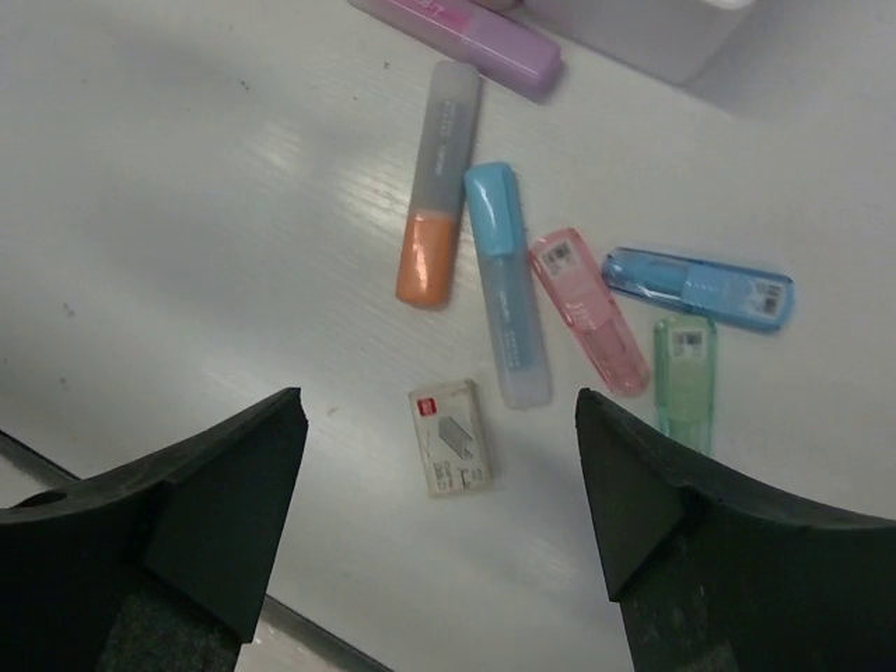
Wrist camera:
How big is the sideways gap from the hand to the green marker near (x=682, y=336), and which way?
Answer:
Right: 10.6 cm.
Where does the pink marker near (x=564, y=265) sit, left or right, with respect to the gripper?
Answer:
Right.
In a straight line, how far is the orange marker near (x=450, y=125) from the fingertips?
Answer:
Approximately 16.2 cm.
